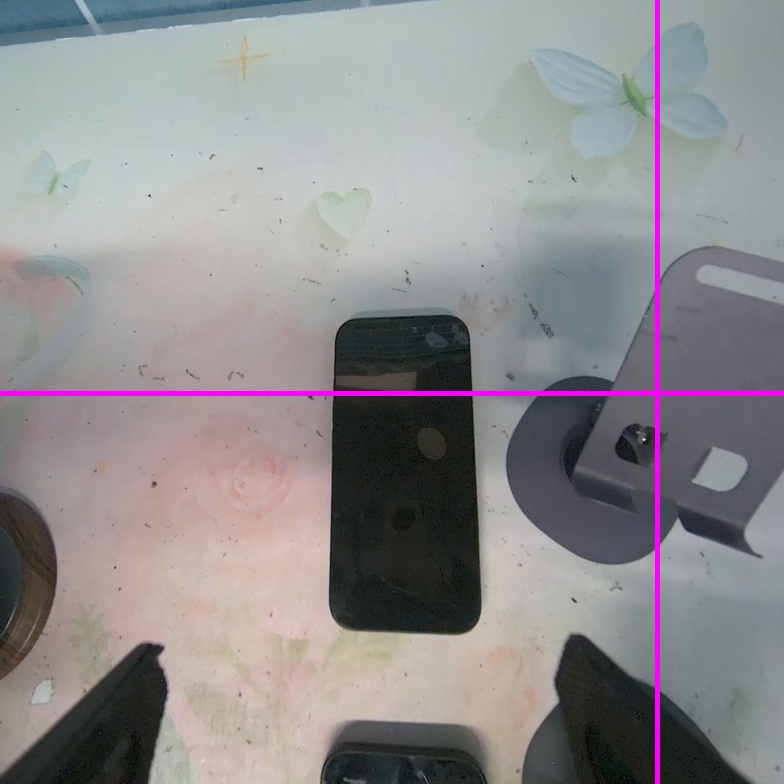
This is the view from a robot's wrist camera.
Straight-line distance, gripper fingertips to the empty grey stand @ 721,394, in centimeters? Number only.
14.2
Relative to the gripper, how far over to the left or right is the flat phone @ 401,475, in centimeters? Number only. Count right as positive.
2.6
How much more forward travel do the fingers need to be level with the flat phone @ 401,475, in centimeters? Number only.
12.2
